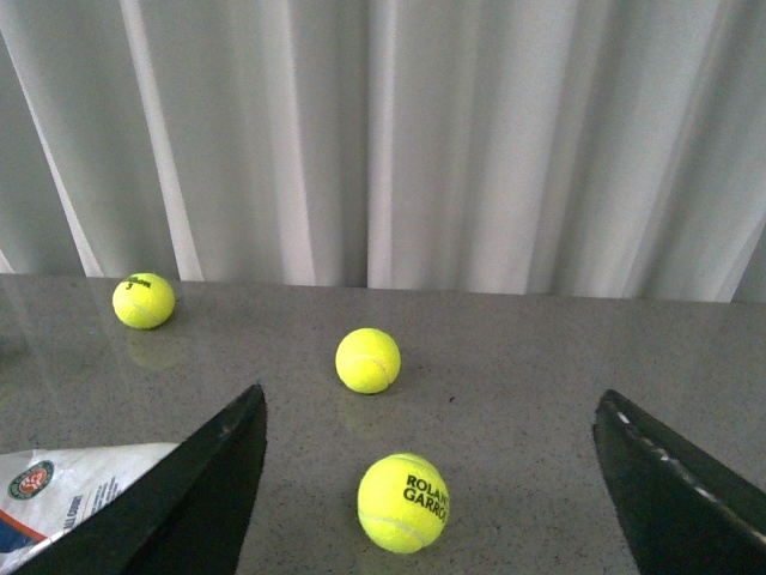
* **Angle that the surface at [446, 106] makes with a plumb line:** 3°
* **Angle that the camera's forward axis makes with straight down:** 62°
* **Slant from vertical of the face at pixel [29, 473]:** 69°
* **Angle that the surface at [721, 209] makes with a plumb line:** 8°
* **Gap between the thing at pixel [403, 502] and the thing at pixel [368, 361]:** 12 centimetres
